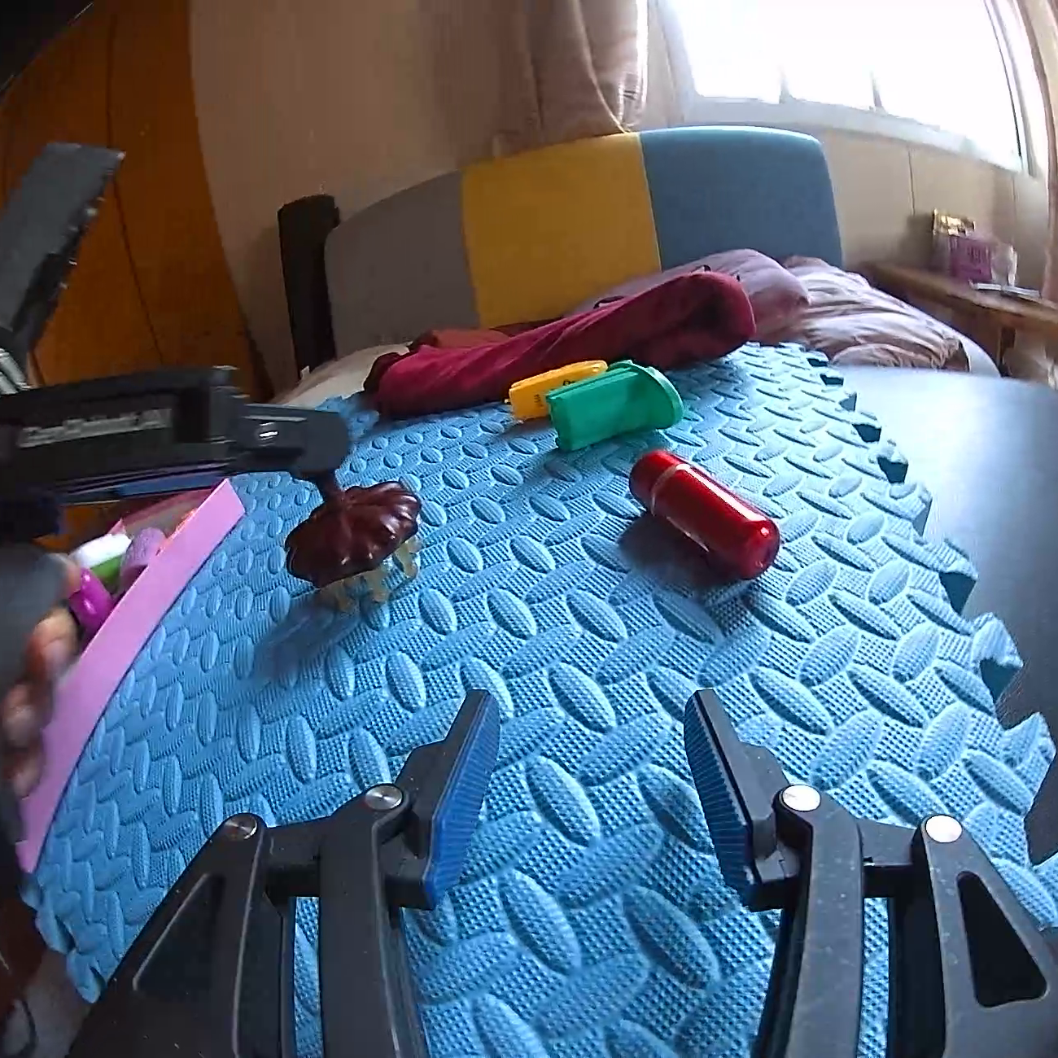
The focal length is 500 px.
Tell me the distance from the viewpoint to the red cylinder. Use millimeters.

187

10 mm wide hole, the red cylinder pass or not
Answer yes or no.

No

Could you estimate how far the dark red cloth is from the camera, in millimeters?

328

